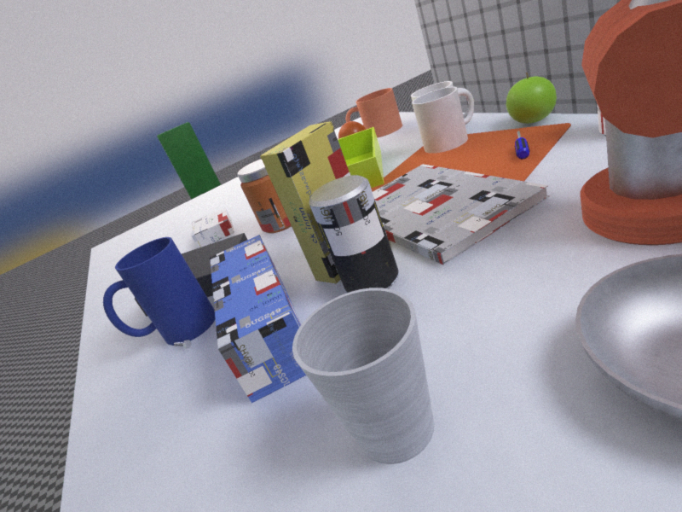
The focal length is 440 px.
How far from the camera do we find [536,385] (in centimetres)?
32.1

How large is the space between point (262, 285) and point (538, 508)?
0.975 ft

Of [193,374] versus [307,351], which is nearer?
[307,351]

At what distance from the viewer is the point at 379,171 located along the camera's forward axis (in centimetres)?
75.7

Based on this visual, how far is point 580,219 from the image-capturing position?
0.479 m

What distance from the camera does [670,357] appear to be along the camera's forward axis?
0.299 metres

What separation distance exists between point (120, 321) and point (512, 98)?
69.1cm

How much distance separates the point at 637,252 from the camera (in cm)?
40.4

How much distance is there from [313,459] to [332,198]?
0.771 ft

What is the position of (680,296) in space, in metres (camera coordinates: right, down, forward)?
(0.250, 0.030, 0.326)

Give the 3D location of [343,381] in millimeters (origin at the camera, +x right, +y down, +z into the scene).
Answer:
(2, 72, 255)

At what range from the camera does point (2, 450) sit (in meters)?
1.744

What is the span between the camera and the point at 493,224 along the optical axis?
51.1 centimetres

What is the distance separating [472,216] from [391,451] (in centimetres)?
31.9

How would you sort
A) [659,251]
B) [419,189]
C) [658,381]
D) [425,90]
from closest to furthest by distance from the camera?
1. [658,381]
2. [659,251]
3. [419,189]
4. [425,90]

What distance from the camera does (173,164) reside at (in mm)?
1935

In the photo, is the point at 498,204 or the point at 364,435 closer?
the point at 364,435
